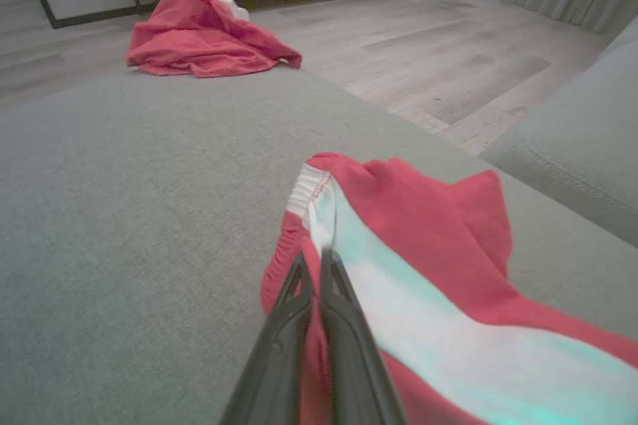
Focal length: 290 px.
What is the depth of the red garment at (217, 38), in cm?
43.1
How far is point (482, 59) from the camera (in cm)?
155.6
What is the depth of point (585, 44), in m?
1.98
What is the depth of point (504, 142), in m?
0.45
